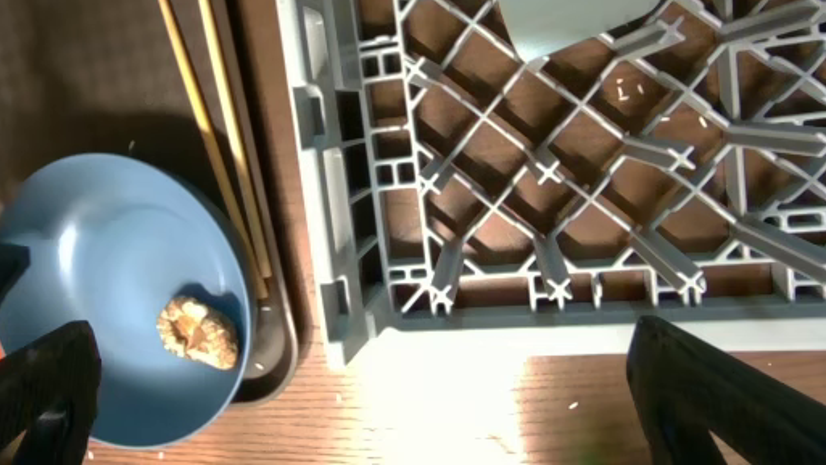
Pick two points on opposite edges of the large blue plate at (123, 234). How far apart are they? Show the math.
True size ≈ 19.9 cm
Edge pixels: (21, 190), (229, 398)
Apparent size = √((229 - 21)² + (398 - 190)²) = 294 px
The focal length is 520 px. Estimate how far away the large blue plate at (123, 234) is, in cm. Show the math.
Depth = focal length · true size / apparent size = 520 · 19.9 / 294 = 35.2 cm
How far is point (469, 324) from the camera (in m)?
0.32
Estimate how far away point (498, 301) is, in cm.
33.0
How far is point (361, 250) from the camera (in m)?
0.30
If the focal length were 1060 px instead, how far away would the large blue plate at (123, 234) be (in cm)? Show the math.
Depth = focal length · true size / apparent size = 1060 · 19.9 / 294 = 71.7 cm
